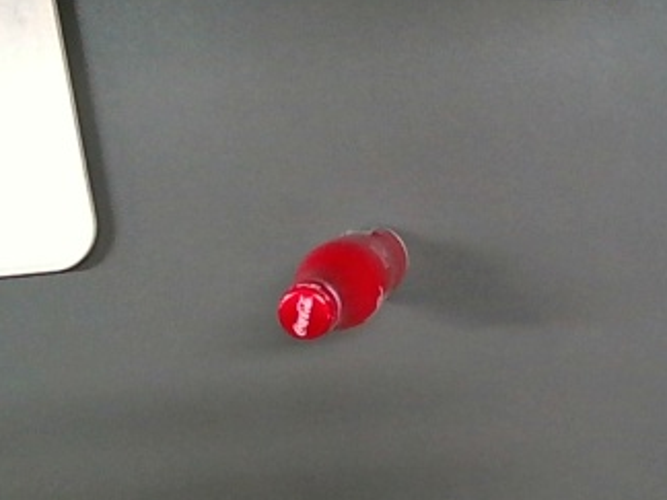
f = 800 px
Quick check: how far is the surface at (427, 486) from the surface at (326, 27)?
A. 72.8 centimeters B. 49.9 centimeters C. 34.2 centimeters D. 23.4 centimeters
C.
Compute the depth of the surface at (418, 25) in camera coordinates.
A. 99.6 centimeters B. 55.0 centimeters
B.
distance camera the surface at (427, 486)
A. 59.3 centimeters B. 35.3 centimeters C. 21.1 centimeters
A.
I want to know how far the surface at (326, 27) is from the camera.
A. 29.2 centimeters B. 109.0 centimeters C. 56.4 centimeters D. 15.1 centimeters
C.
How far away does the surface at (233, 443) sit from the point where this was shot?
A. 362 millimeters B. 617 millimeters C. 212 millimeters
B.
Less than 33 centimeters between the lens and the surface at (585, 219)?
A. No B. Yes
A.
